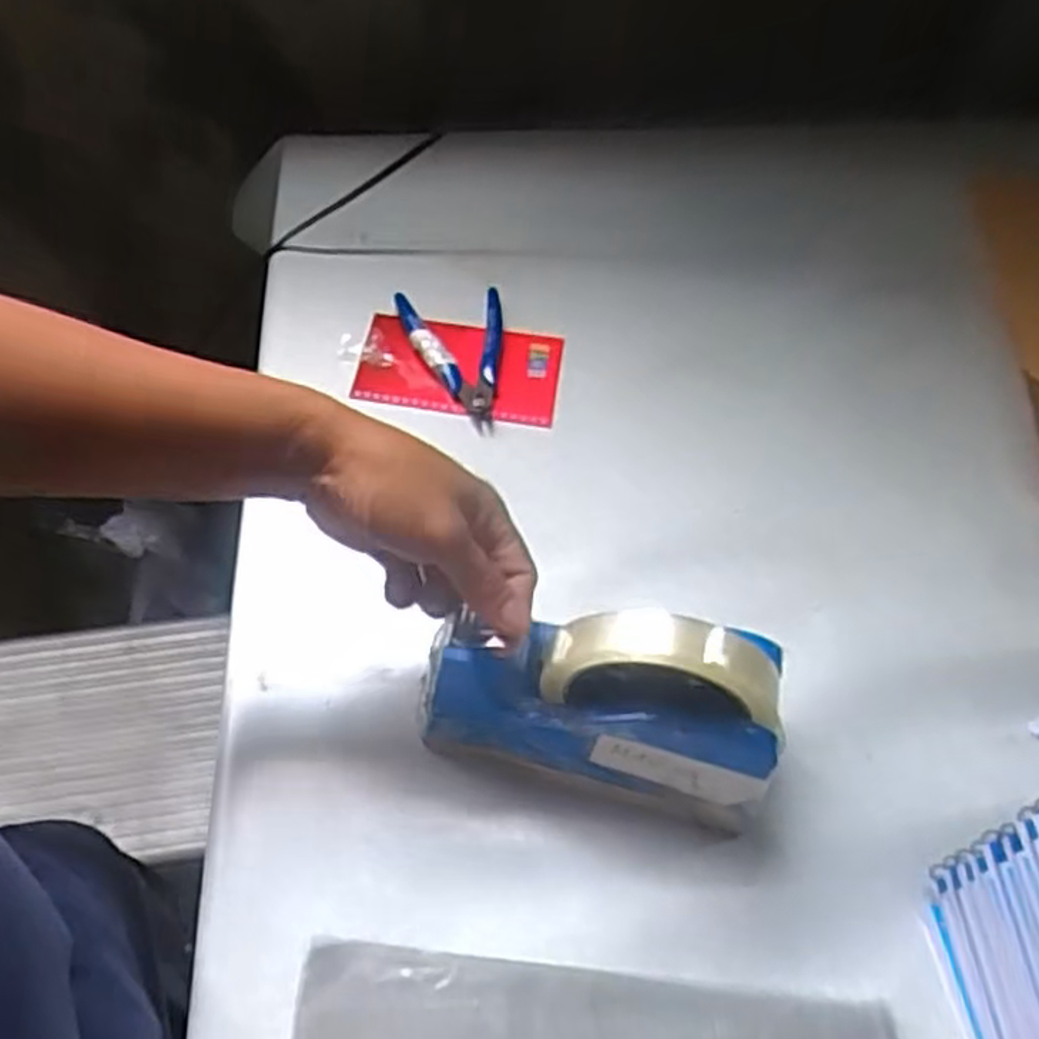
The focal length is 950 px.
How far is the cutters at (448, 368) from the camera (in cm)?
62.0
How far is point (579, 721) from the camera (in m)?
0.402
